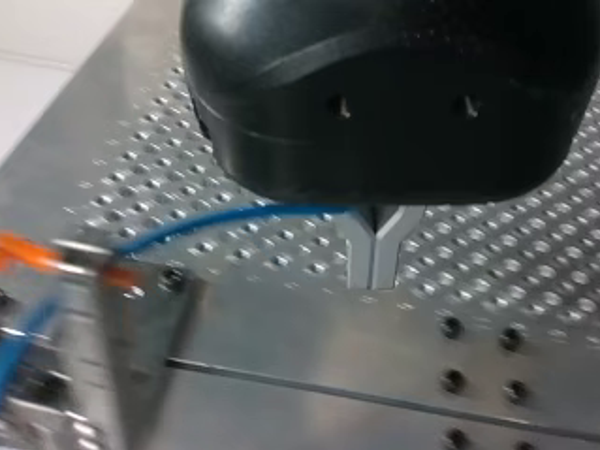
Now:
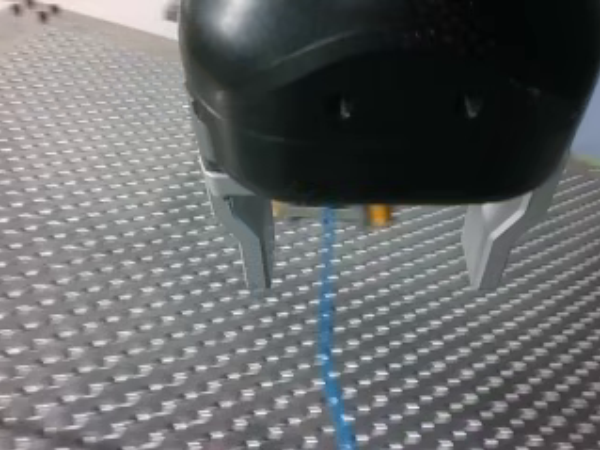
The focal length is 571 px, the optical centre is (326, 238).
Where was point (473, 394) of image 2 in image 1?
out of view
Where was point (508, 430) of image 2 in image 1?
out of view
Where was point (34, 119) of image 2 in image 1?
out of view
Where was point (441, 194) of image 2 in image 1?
on the gripper
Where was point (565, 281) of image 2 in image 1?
out of view
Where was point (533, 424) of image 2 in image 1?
out of view
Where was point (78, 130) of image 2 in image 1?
out of view
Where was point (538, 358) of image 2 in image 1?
out of view
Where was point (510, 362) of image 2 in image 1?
out of view
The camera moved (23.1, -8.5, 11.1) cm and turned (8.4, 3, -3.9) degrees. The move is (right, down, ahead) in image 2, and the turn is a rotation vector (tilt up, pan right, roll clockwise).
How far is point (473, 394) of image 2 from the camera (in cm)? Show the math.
In image 1: out of view, so can't triangulate
Depth ≈ 37.8 cm
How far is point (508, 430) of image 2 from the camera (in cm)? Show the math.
In image 1: out of view, so can't triangulate
Depth ≈ 36.2 cm
